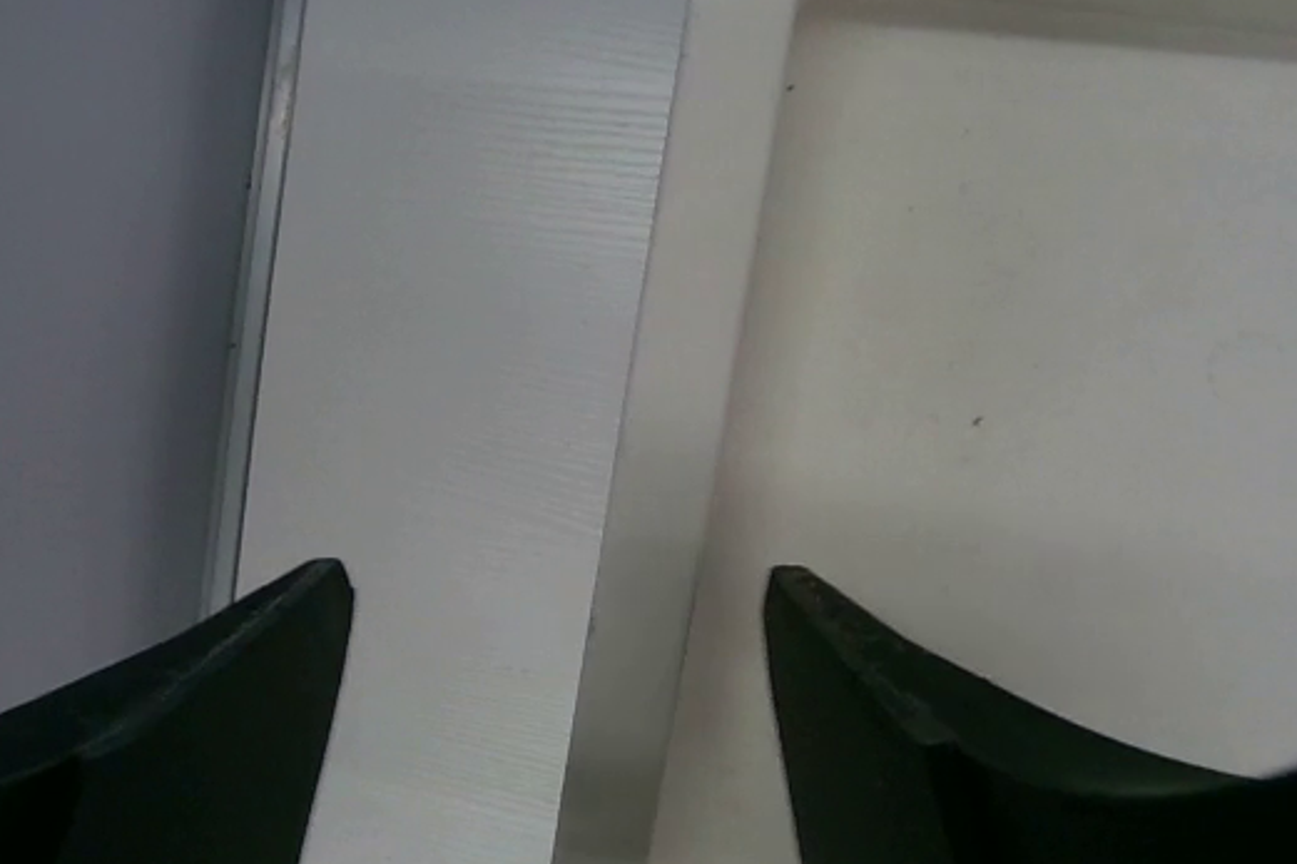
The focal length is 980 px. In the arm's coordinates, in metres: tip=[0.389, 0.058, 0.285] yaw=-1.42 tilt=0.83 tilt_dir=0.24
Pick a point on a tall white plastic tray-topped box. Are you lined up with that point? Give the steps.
Tall white plastic tray-topped box: pixel (1024, 252)
Where the gripper would land, going straight down: (573, 559)
Offset right in the image ≈ 0.075 m
Offset up in the image ≈ 0.052 m
Image right, in the arm's axes = (cos(yaw), sin(yaw)) = (cos(-1.42), sin(-1.42)) = (0.150, -0.989)
Image up, in the arm's axes = (-sin(yaw), cos(yaw)) = (0.989, 0.150)
Move = offset right × image right + offset up × image up = 0.075 × (0.150, -0.989) + 0.052 × (0.989, 0.150) = (0.063, -0.066) m
New position = tip + move = (0.389, 0.058) + (0.063, -0.066) = (0.452, -0.008) m
Length of the move = √(0.063² + (-0.066)²) = 0.091 m
Lined up (within 0.02 m)? 0.091 ≥ 0.02, so no
